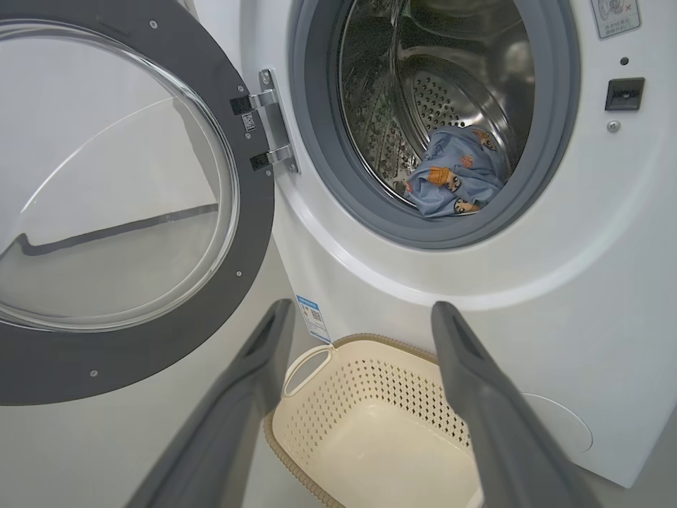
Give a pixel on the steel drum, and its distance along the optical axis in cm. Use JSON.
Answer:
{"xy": [451, 70], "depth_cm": 59.7}

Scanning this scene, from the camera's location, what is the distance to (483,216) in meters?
0.34

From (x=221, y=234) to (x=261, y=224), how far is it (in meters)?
0.06

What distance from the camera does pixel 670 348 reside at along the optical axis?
261 millimetres

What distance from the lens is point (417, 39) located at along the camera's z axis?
1.885 ft

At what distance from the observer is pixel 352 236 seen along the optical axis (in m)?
0.50

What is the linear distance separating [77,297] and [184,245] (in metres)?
0.13

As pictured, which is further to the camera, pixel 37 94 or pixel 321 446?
pixel 321 446

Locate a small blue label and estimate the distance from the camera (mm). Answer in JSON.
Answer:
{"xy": [309, 319], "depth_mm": 691}

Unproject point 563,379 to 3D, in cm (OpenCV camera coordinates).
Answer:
(23.7, 13.2, 34.8)

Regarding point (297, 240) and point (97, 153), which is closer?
point (97, 153)

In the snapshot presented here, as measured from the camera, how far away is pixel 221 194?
0.47 m

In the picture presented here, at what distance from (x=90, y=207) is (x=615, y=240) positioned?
507mm

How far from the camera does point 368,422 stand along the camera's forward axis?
0.55 meters

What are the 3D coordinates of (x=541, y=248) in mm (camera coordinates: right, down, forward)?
(191, -5, 313)

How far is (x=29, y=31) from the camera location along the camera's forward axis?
316mm

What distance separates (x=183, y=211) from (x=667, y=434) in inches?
22.61

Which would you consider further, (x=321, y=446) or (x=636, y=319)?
(x=321, y=446)

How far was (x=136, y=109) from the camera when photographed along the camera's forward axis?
38.3 cm
